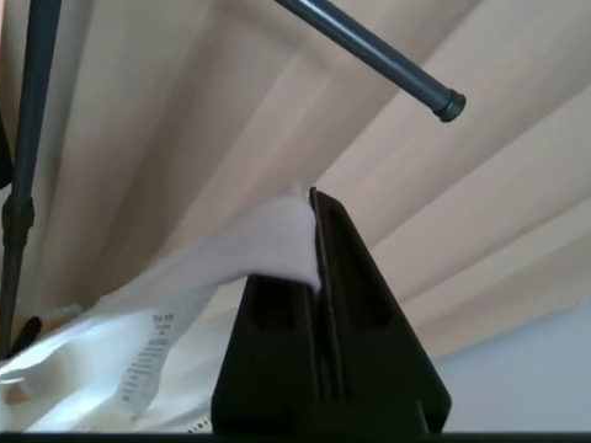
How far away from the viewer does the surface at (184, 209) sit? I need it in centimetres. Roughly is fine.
Somewhere near 80 centimetres.
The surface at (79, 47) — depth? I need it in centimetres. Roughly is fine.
The camera is 54 centimetres from the surface at (79, 47).
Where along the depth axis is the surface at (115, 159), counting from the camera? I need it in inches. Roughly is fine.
About 28 inches.
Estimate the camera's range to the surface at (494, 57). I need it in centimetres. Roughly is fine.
It's roughly 53 centimetres from the lens.
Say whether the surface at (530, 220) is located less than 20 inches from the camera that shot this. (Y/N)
N.
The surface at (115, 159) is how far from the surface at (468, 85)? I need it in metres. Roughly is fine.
The distance is about 0.59 metres.
